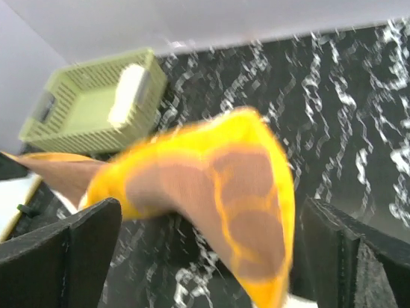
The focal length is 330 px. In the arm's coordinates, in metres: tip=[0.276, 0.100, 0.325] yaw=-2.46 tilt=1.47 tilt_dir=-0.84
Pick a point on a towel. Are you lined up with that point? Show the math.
Towel: at (240, 187)
Where the gripper would land if lowered straight down: (285, 278)
Offset right in the image ≈ -0.019 m
Offset up in the image ≈ 0.066 m
Image right, in the arm's axes = (cos(yaw), sin(yaw)) = (cos(-2.46), sin(-2.46)) = (-0.777, -0.630)
Image up, in the arm's axes = (-sin(yaw), cos(yaw)) = (0.630, -0.777)
Move = offset right × image right + offset up × image up = -0.019 × (-0.777, -0.630) + 0.066 × (0.630, -0.777) = (0.056, -0.039) m
Goal = tip + move = (0.276, 0.100) + (0.056, -0.039) = (0.332, 0.061) m
Length of the move = √(0.056² + (-0.039)²) = 0.068 m
Lined up (within 0.02 m)? 0.068 ≥ 0.02, so no
